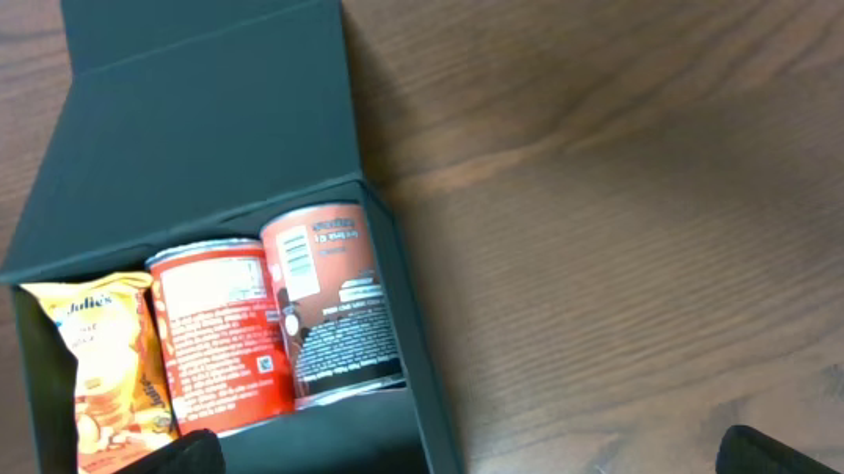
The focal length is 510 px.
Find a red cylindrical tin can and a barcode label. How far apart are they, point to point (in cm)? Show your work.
Red cylindrical tin can: at (214, 300), depth ≈ 26.7 cm
Barcode label: at (295, 242), depth ≈ 26.6 cm
Difference in the image plane ≈ 5.3 cm
Depth difference = 26.7 - 26.6 = 0.1 cm
Total distance = sqrt(difference in the image plane^2 + depth difference^2) = sqrt(5.3^2 + 0.1^2) = 5.3 cm
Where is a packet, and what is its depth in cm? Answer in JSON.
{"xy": [96, 311], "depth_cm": 26.1}
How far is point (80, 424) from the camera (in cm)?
25.6
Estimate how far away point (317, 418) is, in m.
0.324
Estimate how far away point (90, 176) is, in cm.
28.5
